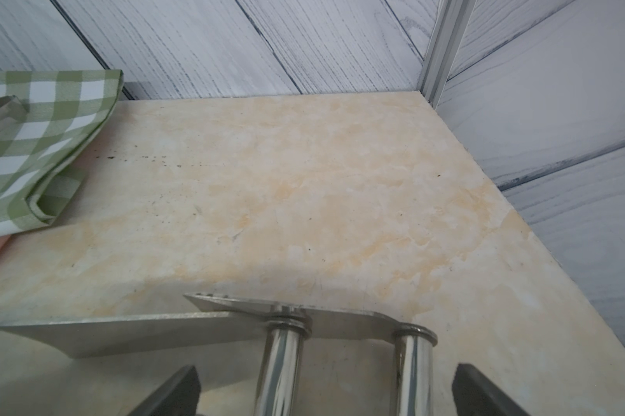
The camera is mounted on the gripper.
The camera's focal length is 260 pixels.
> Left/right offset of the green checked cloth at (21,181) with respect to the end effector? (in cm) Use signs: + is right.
-23.0
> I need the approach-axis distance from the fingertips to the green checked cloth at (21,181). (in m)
0.120
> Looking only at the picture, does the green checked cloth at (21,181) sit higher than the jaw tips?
yes
